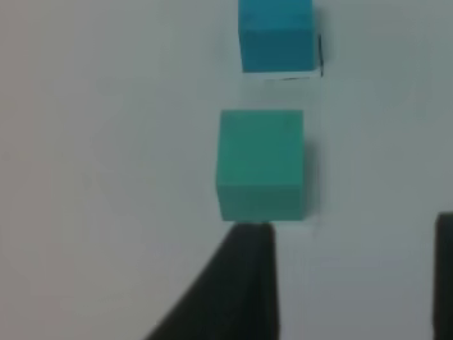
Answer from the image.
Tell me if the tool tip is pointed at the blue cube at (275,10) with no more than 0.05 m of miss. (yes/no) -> No.
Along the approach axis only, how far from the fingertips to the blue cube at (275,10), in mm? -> 294 mm.
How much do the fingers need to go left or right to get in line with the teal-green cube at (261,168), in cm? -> Left: 2.4 cm.
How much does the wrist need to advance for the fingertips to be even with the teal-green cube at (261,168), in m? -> 0.215 m.
